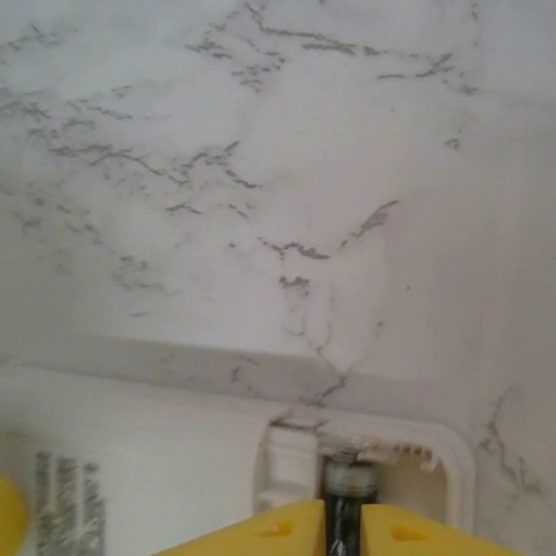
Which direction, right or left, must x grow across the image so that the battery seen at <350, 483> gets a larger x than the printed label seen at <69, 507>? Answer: Right.
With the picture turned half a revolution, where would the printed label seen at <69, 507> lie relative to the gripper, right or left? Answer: Right.
